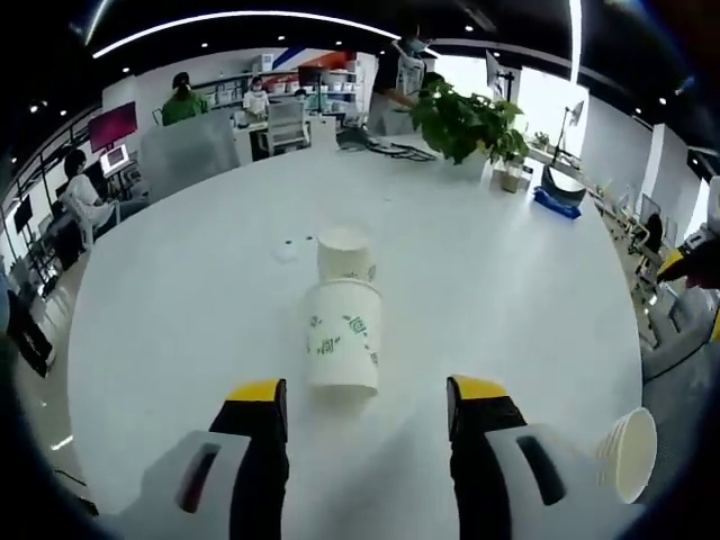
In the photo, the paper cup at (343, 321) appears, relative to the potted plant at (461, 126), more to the left.
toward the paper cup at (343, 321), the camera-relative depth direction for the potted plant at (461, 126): closer
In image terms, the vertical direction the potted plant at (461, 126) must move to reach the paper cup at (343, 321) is down.
